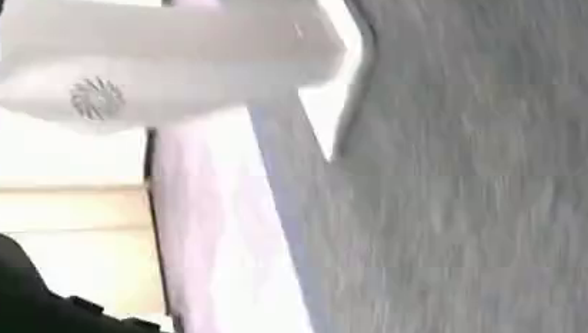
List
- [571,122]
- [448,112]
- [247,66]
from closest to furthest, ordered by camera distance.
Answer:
[571,122] < [448,112] < [247,66]

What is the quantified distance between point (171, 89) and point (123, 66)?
9.2 cm

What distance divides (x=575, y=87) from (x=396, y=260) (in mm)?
528

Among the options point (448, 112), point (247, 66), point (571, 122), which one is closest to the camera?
point (571, 122)

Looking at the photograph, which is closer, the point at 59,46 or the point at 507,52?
the point at 507,52

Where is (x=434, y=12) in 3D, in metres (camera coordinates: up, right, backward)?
(0.249, 0.229, -1.002)

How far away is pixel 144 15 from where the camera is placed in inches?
49.24

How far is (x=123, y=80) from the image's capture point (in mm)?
1189

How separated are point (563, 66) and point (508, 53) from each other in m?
0.11

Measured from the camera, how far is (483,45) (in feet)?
2.87

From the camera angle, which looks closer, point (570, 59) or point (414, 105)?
point (570, 59)

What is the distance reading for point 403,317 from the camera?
1.11 metres

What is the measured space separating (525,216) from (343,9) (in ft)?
2.20

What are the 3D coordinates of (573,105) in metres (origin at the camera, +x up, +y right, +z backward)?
(0.076, 0.333, -0.706)

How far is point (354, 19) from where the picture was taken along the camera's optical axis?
126.5cm

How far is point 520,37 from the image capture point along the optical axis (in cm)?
79.7

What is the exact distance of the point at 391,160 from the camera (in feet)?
3.74

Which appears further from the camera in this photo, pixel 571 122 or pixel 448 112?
pixel 448 112

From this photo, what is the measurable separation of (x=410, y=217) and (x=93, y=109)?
0.59 m

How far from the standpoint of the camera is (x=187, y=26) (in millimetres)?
1262

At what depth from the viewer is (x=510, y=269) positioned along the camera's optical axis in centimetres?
81.9

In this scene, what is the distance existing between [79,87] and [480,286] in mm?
766

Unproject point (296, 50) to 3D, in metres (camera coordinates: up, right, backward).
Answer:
(0.231, 0.010, -1.293)
